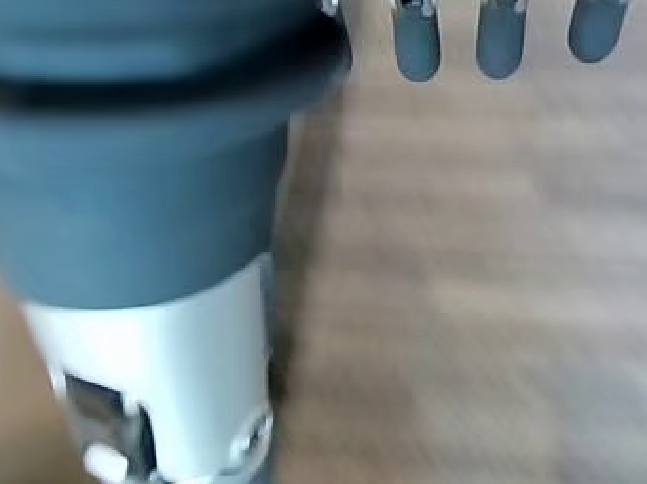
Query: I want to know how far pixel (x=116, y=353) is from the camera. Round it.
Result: It's about 3 in away.
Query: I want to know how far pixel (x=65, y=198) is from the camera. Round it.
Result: It's about 2 in away.
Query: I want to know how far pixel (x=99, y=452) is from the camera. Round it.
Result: It's about 3 in away.
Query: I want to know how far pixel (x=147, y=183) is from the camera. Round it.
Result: It's about 2 in away.
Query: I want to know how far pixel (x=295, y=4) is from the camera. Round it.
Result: It's about 2 in away.
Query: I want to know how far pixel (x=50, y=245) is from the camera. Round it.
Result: It's about 2 in away.
